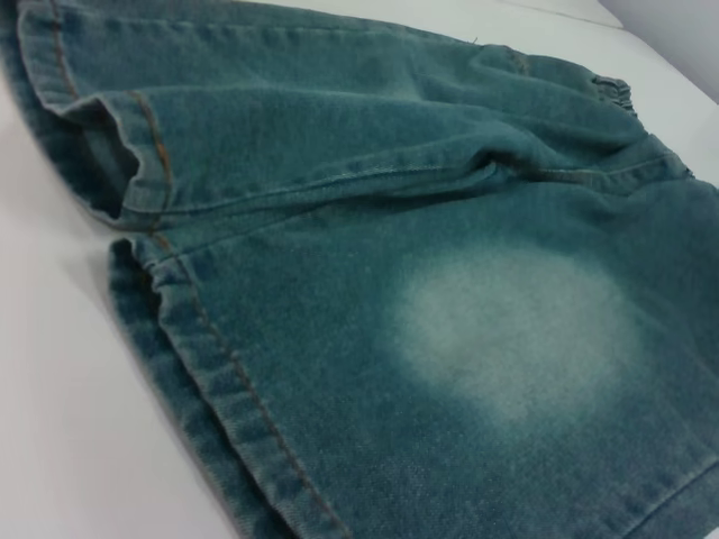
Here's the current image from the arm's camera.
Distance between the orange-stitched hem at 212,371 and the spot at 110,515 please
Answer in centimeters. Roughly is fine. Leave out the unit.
5
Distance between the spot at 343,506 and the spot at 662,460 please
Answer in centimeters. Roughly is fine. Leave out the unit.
16
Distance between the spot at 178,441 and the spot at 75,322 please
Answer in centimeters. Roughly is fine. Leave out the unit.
5
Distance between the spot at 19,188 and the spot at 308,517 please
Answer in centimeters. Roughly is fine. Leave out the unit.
15
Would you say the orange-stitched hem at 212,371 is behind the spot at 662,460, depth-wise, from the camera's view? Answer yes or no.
no
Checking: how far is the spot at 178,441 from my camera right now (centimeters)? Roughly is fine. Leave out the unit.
20
